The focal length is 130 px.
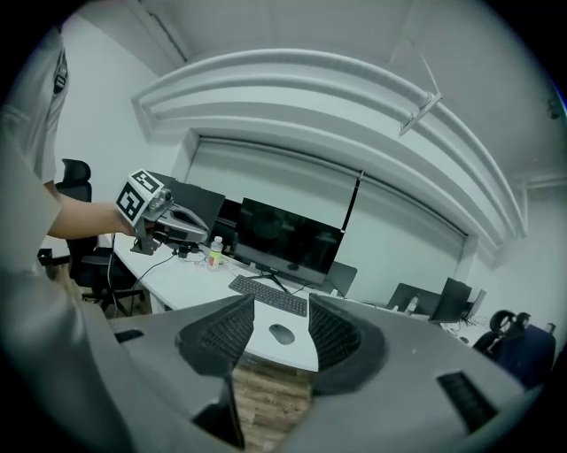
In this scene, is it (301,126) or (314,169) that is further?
(314,169)

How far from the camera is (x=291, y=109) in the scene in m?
0.817

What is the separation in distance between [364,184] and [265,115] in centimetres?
104.8

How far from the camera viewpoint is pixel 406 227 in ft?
3.313

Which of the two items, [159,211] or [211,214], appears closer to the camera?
[159,211]

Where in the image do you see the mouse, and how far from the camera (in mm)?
(283, 334), 424 mm

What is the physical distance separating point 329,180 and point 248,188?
0.729 metres

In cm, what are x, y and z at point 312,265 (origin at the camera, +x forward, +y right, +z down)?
(74.8, 16.9, 21.7)

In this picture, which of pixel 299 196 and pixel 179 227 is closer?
pixel 179 227

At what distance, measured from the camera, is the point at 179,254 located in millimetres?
622

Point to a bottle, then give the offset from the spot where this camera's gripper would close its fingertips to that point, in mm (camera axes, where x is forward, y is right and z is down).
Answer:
(215, 250), offset (577, -362, 70)

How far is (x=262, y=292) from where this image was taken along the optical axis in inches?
26.03

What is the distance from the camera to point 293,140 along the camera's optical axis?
94.2 cm

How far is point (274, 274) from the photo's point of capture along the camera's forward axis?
878 mm

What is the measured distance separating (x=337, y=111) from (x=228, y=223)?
4.203 ft

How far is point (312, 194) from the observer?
112.0 cm

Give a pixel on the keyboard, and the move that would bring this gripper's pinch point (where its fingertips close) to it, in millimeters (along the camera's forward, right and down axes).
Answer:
(268, 295), offset (547, -67, 295)

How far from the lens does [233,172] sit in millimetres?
1197

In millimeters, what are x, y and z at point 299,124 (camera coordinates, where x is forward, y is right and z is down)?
(925, 137, -852)

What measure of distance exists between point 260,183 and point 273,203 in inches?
8.78
